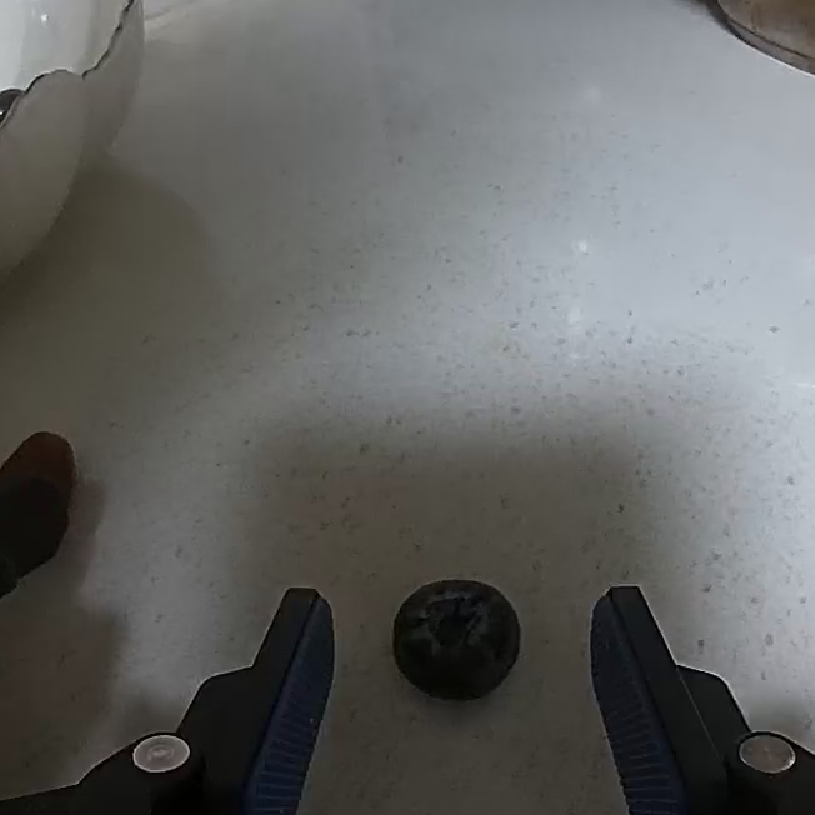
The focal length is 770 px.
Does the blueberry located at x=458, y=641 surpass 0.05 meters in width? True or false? False.
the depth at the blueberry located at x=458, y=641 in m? Roughly 0.125 meters.
